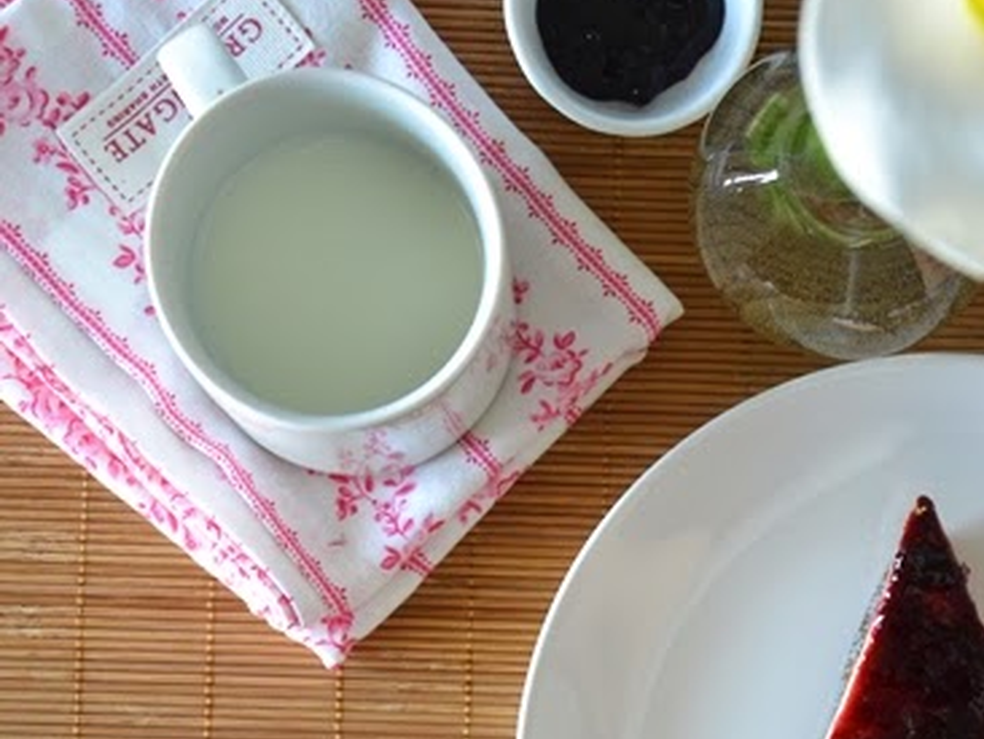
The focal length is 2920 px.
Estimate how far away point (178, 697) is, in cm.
75.5
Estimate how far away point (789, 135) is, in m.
0.71
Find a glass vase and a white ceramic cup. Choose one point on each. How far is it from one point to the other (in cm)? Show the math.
Glass vase: pixel (805, 232), depth ≈ 72.2 cm
White ceramic cup: pixel (329, 267), depth ≈ 69.9 cm
Gap in the image plane ≈ 11.6 cm
Depth gap = 72.2 - 69.9 = 2.3 cm
Total distance = sqrt(gap in the image plane^2 + depth gap^2) = sqrt(11.6^2 + 2.3^2) = 11.8 cm
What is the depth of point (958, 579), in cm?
72.1
